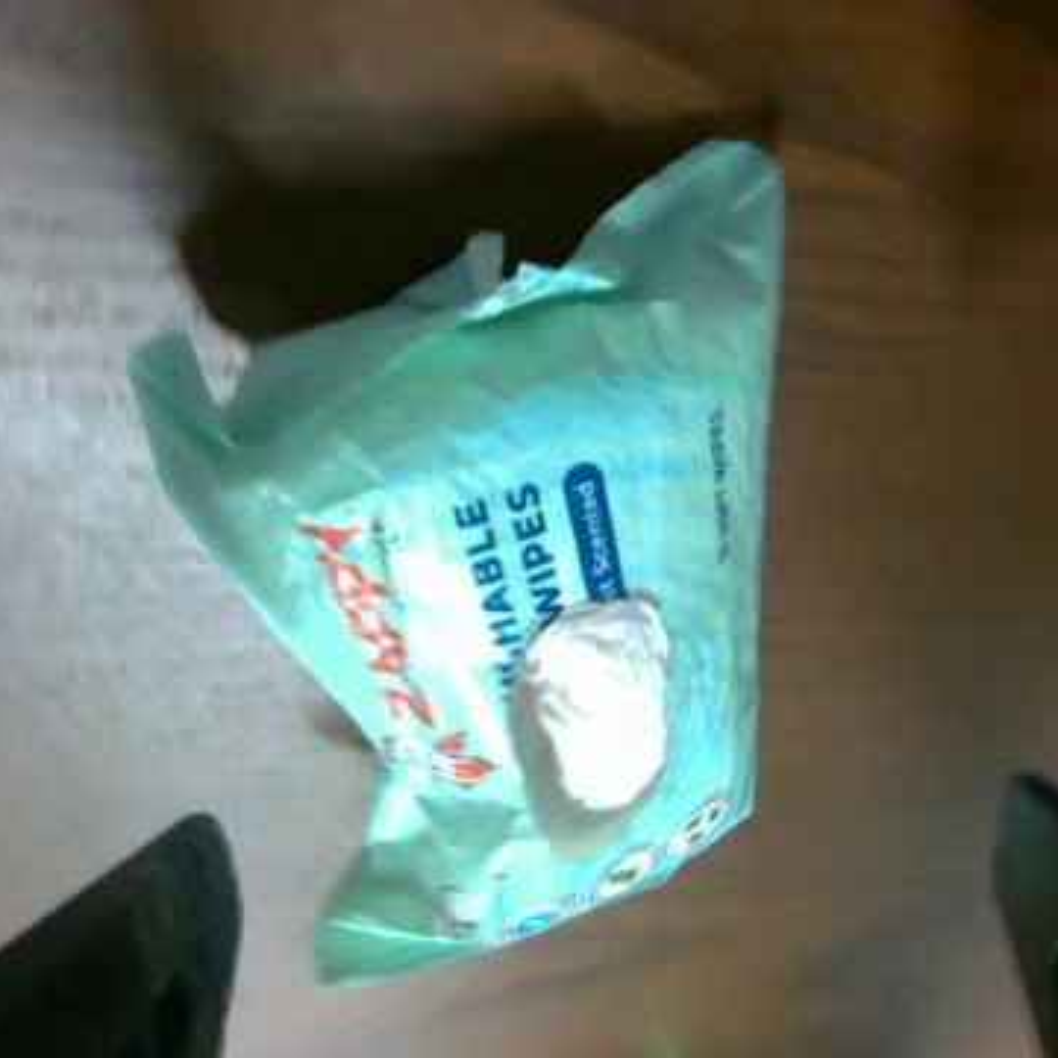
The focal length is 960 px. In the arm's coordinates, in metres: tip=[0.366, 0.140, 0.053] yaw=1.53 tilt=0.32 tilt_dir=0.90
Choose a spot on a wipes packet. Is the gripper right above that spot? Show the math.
Wipes packet: pixel (512, 530)
Where the gripper would land: (539, 716)
Error right in the image ≈ -0.001 m
Error up in the image ≈ 0.024 m
Image right, in the arm's axes = (cos(yaw), sin(yaw)) = (cos(1.53), sin(1.53)) = (0.041, 0.999)
Image up, in the arm's axes = (-sin(yaw), cos(yaw)) = (-0.999, 0.041)
Move = error right × image right + error up × image up = -0.001 × (0.041, 0.999) + 0.024 × (-0.999, 0.041) = (-0.024, 0.000) m
Goal = tip + move = (0.366, 0.140) + (-0.024, 0.000) = (0.342, 0.140) m
Distance to move = √((-0.024)² + 0.000²) = 0.024 m
Lined up (within 0.02 m)? 0.024 ≥ 0.02, so no
